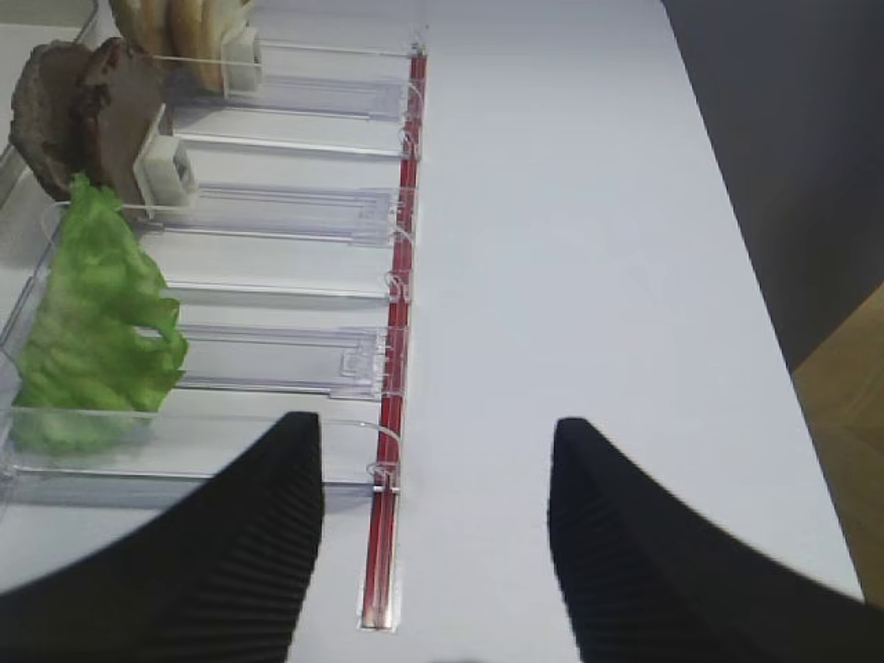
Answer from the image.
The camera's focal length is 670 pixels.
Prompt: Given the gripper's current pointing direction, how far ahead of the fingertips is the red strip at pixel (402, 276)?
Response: About 24.8 cm.

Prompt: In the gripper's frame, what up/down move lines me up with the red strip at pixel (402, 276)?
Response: 5.1 cm down.

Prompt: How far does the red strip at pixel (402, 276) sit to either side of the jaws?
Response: 2.2 cm left.

